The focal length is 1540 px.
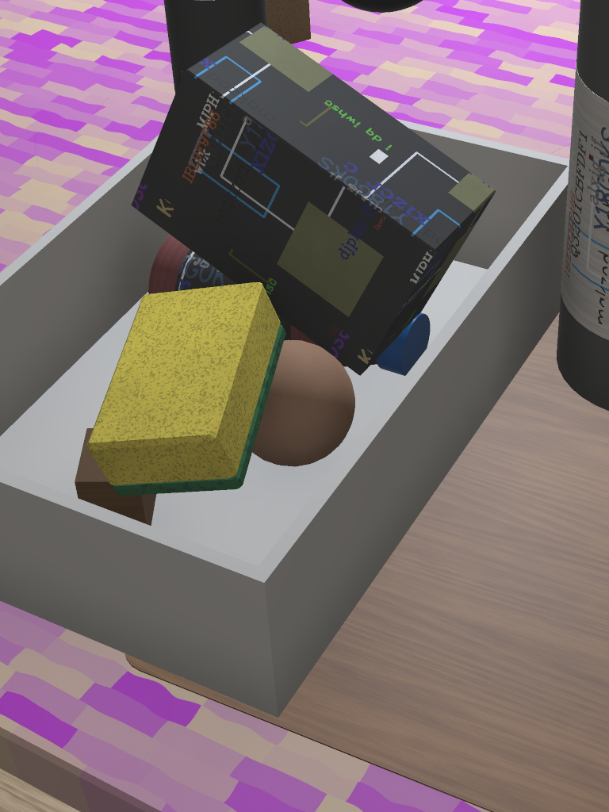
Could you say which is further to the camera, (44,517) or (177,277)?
(177,277)

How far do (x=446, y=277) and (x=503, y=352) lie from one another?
9.6 centimetres

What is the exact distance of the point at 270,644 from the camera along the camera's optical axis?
557 millimetres

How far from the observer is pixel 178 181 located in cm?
66.0

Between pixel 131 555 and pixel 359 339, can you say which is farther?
pixel 359 339

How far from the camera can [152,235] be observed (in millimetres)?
780

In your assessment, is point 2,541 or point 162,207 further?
point 162,207

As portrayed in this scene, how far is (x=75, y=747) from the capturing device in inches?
22.86

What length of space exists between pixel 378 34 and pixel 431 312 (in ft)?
0.994

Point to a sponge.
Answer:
(189, 391)

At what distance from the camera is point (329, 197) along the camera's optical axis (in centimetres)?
62.4

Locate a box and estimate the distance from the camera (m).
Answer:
(308, 194), 0.629 m

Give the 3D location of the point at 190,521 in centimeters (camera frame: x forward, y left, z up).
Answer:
(66.3, 4.9, -5.0)

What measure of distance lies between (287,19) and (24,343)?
0.369 m

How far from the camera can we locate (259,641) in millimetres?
560

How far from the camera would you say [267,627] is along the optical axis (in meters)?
0.552

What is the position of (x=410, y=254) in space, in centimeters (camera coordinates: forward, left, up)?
(61.9, -4.2, 6.1)

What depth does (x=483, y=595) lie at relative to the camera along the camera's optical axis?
2.054 feet

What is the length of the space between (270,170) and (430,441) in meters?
0.131
